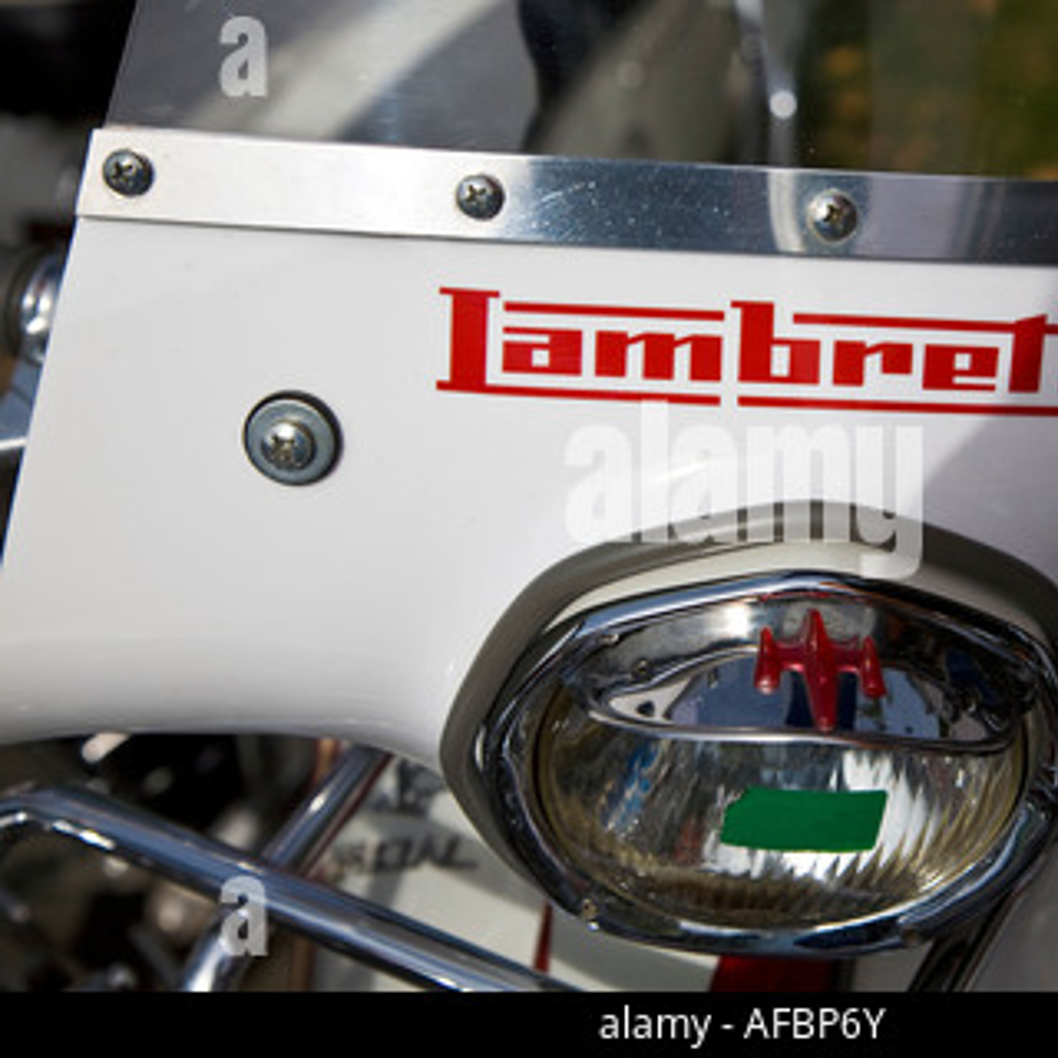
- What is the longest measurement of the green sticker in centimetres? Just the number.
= 4
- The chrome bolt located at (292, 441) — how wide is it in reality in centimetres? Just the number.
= 3
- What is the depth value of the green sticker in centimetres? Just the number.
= 65
